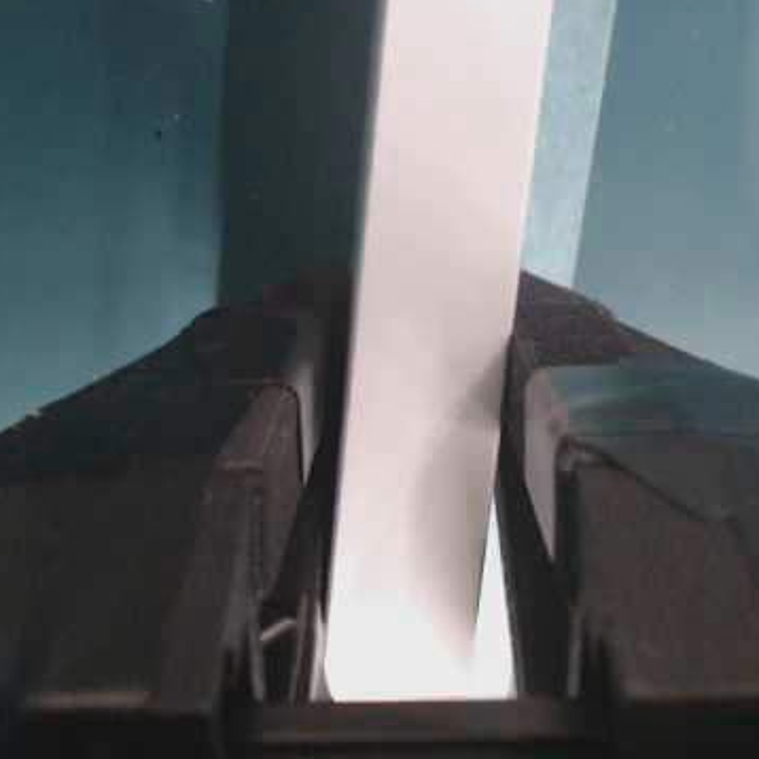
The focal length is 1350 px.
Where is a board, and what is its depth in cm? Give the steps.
Position in the image: (475, 60)
Edges: (365, 207), (525, 224)
Size in pixels = √((525 - 365)² + (224 - 207)²) = 161 px
Actual size ≈ 1.4 cm
Depth = focal length · actual size / size in pixels = 1350 · 1.4 / 161 = 11.7 cm
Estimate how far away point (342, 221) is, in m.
0.15
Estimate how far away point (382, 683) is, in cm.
13.4
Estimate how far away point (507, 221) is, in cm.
12.1
